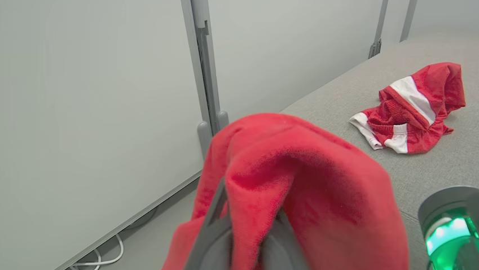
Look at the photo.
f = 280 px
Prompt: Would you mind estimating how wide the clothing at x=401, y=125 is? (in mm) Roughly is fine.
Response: 117

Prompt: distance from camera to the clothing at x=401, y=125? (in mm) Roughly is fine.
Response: 440

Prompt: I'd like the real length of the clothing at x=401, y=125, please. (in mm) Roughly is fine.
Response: 191

